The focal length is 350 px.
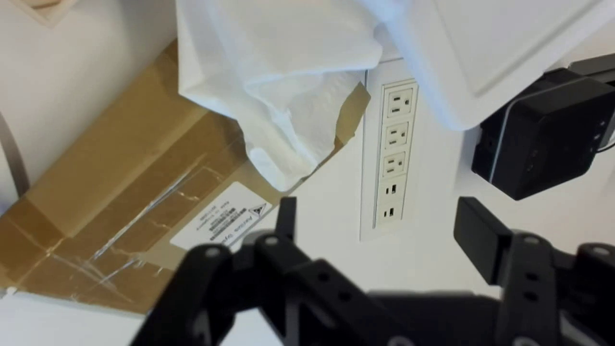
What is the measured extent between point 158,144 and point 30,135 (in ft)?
0.335

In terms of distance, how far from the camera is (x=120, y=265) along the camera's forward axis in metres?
0.272

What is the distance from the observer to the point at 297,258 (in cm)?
10.8

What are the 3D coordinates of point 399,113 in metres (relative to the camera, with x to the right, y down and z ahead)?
(0.092, -0.064, 0.367)

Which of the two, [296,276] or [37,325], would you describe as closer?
[296,276]

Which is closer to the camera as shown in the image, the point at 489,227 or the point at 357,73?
the point at 489,227

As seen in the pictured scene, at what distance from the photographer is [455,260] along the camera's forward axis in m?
0.589

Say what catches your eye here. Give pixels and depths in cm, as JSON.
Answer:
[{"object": "power outlets", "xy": [397, 135], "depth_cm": 38.3}, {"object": "cardboard box", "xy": [135, 191], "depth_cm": 24.2}]

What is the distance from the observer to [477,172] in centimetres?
45.9

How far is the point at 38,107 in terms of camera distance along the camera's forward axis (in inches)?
9.67

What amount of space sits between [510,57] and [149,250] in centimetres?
29.1

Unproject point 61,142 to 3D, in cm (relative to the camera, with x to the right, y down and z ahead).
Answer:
(-18.5, -2.4, 26.3)

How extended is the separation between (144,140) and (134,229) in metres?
0.070

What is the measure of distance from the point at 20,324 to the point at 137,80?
290 millimetres

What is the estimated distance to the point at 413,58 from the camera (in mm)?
209

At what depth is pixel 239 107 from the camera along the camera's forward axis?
9.43 inches

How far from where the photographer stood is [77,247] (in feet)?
0.812

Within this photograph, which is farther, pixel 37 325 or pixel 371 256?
pixel 371 256
